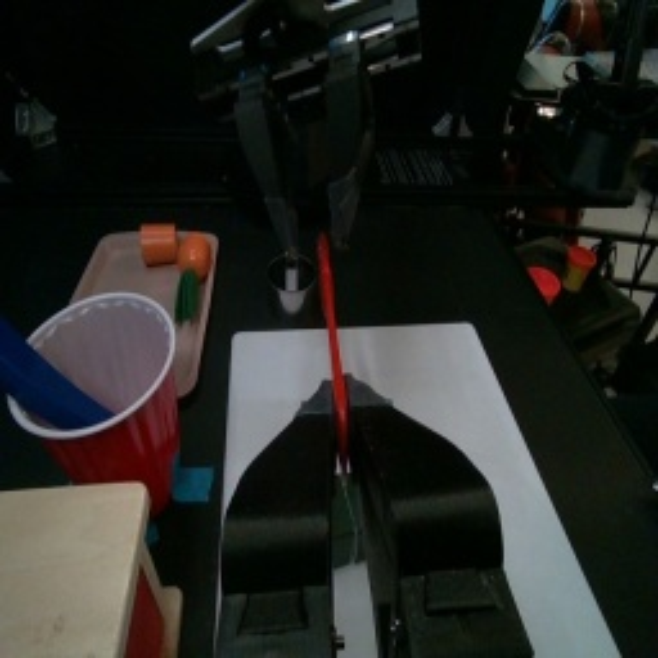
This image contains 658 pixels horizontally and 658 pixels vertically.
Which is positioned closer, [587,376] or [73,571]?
[73,571]

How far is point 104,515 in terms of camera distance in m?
0.22

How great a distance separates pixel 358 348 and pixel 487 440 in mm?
154

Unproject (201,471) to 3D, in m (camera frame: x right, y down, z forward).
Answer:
(-0.115, 0.094, 0.361)

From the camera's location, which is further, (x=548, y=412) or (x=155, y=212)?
(x=155, y=212)

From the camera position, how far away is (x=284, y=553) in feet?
0.23

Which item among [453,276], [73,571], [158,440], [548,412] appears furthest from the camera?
[453,276]

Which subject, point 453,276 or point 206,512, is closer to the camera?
point 206,512

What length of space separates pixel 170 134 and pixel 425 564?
77.1 cm

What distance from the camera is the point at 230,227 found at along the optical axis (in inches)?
23.75

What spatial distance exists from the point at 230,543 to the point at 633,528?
0.41 meters

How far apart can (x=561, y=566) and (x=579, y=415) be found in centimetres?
14.5

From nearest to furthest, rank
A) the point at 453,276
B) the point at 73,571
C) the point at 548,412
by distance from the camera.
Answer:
the point at 73,571, the point at 548,412, the point at 453,276

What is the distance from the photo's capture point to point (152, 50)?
0.65m

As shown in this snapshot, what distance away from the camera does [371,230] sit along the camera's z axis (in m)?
0.61

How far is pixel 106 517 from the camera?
0.722 feet

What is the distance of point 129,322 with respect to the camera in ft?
1.06

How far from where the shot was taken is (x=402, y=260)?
0.57m

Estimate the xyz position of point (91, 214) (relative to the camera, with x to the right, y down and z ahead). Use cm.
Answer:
(-36.4, -13.4, 60.9)

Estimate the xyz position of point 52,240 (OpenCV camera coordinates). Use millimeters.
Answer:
(-395, -98, 567)

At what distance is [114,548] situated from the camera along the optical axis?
8.31 inches

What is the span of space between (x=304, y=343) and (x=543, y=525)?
27.0cm

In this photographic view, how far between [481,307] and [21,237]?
64.2cm
